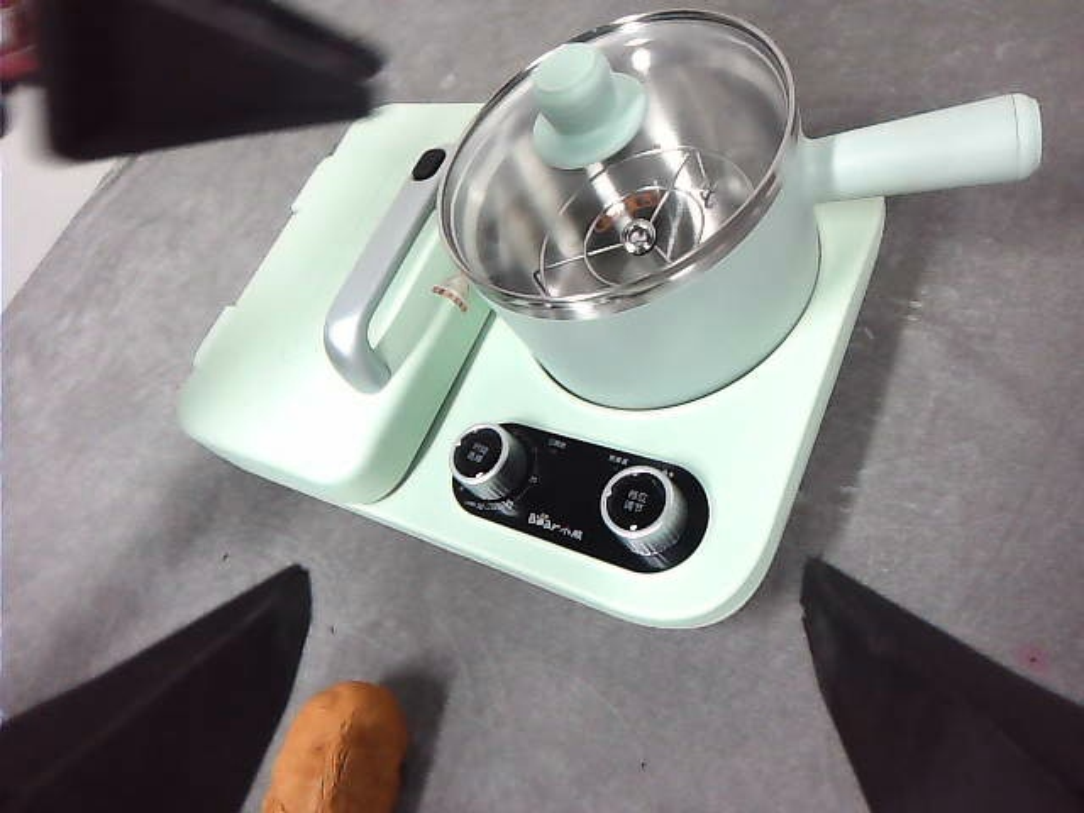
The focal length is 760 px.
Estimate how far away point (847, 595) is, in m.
0.11
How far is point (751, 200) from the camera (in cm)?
27.7
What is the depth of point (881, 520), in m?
0.35
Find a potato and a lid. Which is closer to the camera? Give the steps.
Potato: at (344, 749), depth ~ 35.1 cm
Lid: at (619, 165), depth ~ 30.1 cm
Depths: 30.1 < 35.1
Answer: lid
